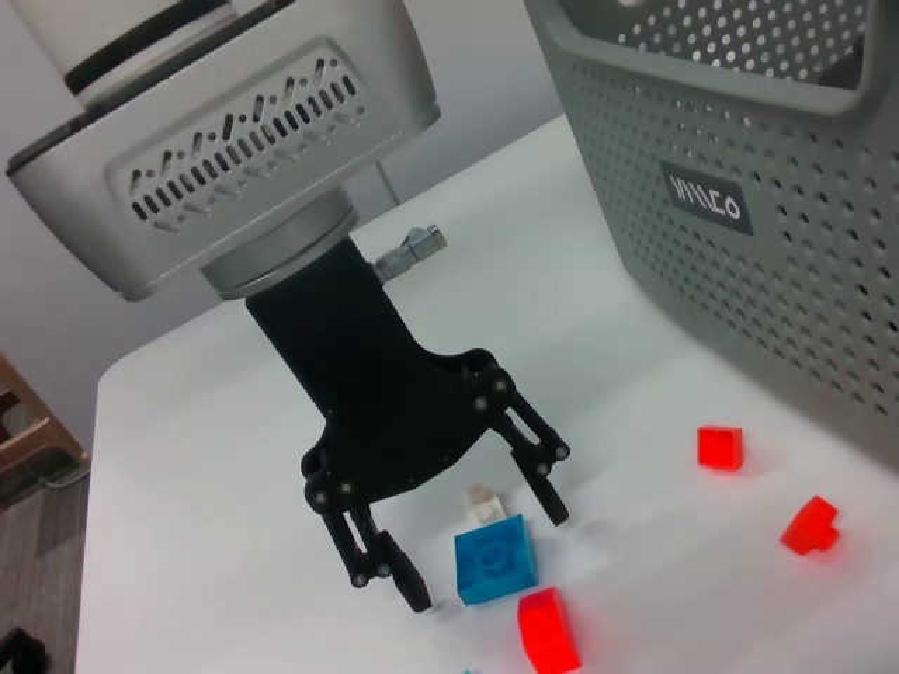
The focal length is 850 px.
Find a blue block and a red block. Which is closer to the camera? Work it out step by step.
Blue block: at (495, 555), depth ≈ 35.2 cm
Red block: at (548, 639), depth ≈ 30.6 cm
Depths: 30.6 < 35.2
Closer: red block
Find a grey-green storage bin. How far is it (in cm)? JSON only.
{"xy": [745, 176], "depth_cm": 29.1}
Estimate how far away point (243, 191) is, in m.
0.239
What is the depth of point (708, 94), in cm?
28.1
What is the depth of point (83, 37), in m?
0.228
